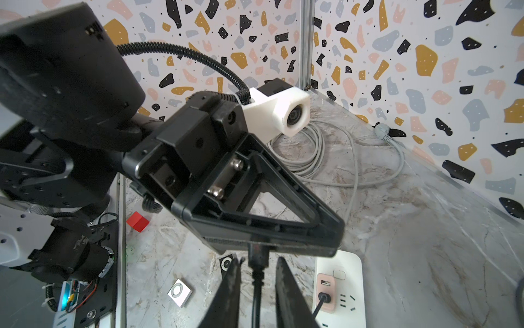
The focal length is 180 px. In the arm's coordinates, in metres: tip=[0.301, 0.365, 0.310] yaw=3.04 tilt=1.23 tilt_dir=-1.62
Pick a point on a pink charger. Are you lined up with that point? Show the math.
Pink charger: at (325, 289)
Going straight down, the gripper lands at: (259, 267)
Gap right in the picture ≈ 0.067 m
Gap up in the picture ≈ 0.031 m, ignoring height (the point only appears below the landing spot because of the viewpoint)
Picture right, in the arm's axes = (cos(yaw), sin(yaw)) = (cos(3.04), sin(3.04)) = (-0.995, 0.101)
Picture up, in the arm's axes = (-sin(yaw), cos(yaw)) = (-0.101, -0.995)
Move = gap right × picture right + gap up × picture up = 0.067 × (-0.995, 0.101) + 0.031 × (-0.101, -0.995) = (-0.070, -0.024) m
New position = tip + move = (0.301, 0.365) + (-0.070, -0.024) = (0.231, 0.341) m
Length of the move = √((-0.070)² + (-0.024)²) = 0.074 m
Lined up (within 0.02 m)? 0.074 ≥ 0.02, so no
